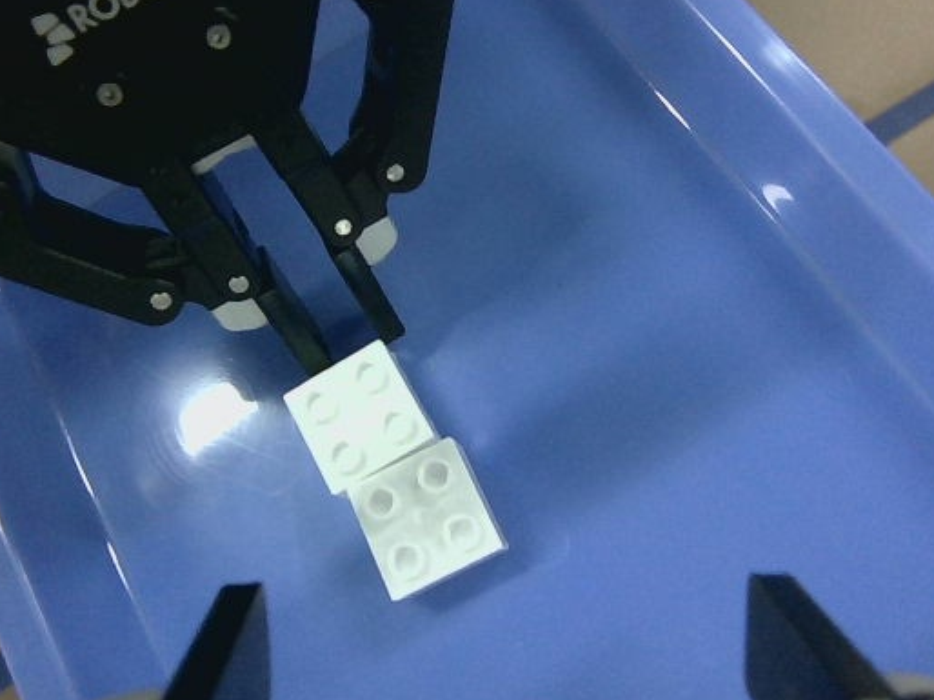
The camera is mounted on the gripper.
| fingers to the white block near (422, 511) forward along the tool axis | 5.8 centimetres. |
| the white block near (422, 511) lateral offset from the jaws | Left 1.6 centimetres. |
